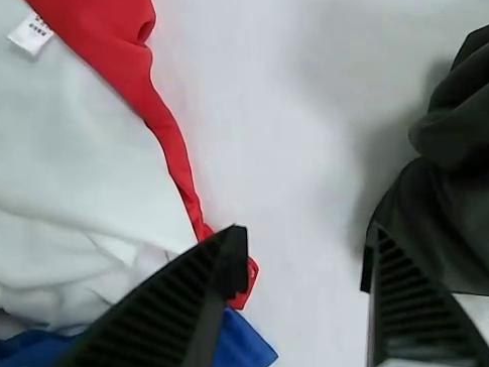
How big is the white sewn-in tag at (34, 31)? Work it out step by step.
Physical size ≈ 1.5 cm
Endpoints: (20, 46), (44, 22)
Size in the image = sqrt((44 - 20)^2 + (46 - 22)^2) = 34 px
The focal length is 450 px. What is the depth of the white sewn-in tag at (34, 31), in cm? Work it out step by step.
Depth = focal length * physical size / size in the image = 450 * 1.5 / 34 = 19.9 cm
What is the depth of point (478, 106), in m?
0.152
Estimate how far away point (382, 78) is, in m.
0.224
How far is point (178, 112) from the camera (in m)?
0.236
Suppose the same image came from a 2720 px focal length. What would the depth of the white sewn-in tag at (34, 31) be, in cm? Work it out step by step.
Depth = focal length * physical size / size in the image = 2720 * 1.5 / 34 = 120.0 cm
